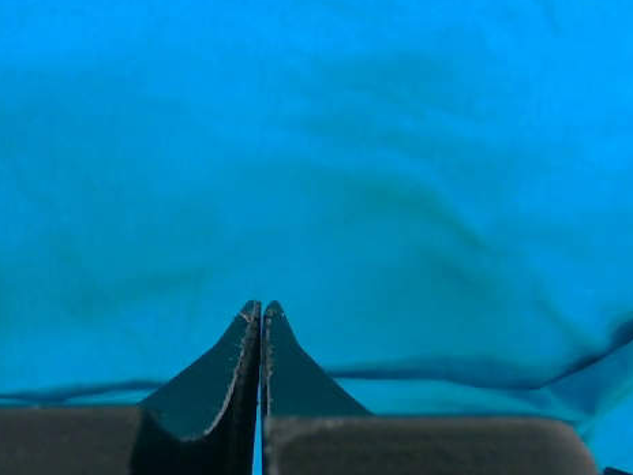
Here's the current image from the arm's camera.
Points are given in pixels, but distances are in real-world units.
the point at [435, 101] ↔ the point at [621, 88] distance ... 80 millimeters
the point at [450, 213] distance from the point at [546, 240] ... 48 millimeters
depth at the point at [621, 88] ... 215 millimeters
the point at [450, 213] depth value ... 212 millimeters
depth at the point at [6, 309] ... 177 millimeters
